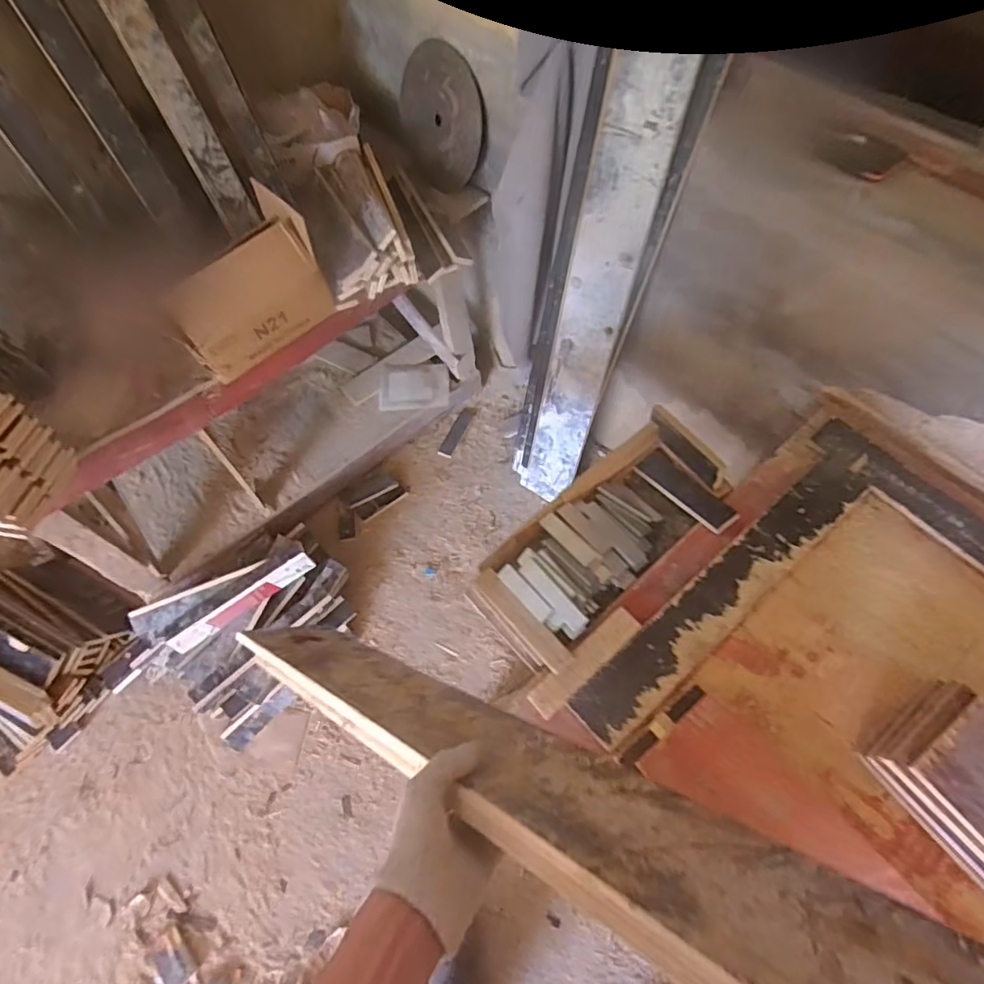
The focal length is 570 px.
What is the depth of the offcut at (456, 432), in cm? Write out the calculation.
Edges: (471, 407), (442, 457)
Real size ≈ 18.5 cm
Size in pixels = √((471 − 442)² + (457 − 407)²) = 58 px
Distance = focal length × real size / size in pixels = 570 × 18.5 / 58 = 181.8 cm
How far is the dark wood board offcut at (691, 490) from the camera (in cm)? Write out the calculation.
Edges: (644, 458), (726, 526)
Real size ≈ 17.8 cm
Size in pixels = √((726 − 644)² + (526 − 458)²) = 107 px
Distance = focal length × real size / size in pixels = 570 × 17.8 / 107 = 94.8 cm
